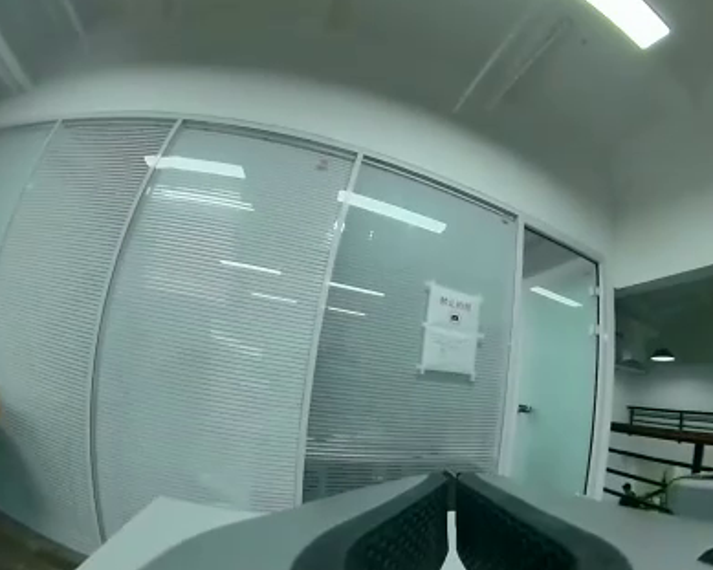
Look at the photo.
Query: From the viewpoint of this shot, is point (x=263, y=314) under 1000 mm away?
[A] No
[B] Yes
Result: [A] No
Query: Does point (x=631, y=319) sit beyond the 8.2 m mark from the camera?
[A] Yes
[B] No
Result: [B] No
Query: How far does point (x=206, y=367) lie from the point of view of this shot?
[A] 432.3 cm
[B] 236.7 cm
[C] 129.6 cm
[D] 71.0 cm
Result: [C] 129.6 cm
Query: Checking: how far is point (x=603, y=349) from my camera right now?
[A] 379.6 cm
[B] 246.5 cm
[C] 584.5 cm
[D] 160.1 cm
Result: [D] 160.1 cm
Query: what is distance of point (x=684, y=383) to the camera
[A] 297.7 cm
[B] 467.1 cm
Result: [A] 297.7 cm
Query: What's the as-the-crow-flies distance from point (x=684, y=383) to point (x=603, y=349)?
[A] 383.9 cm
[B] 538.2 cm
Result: [B] 538.2 cm
